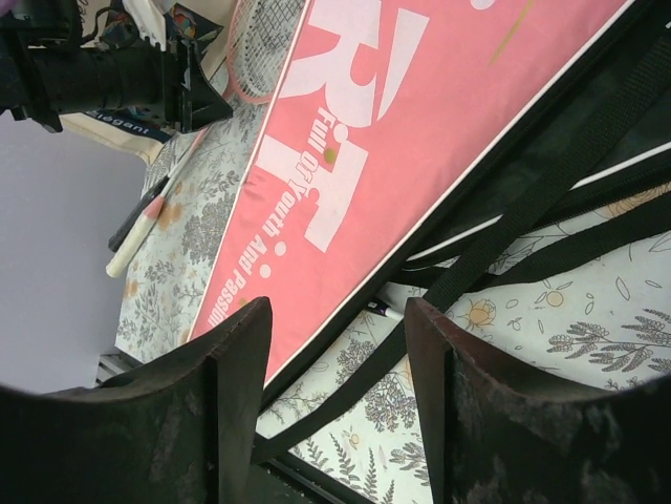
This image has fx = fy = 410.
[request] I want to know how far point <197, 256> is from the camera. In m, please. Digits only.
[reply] 0.552
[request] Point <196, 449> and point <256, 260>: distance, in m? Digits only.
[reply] 0.277
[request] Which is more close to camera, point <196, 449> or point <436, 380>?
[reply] point <196, 449>
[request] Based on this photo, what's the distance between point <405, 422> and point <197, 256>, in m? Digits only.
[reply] 0.368
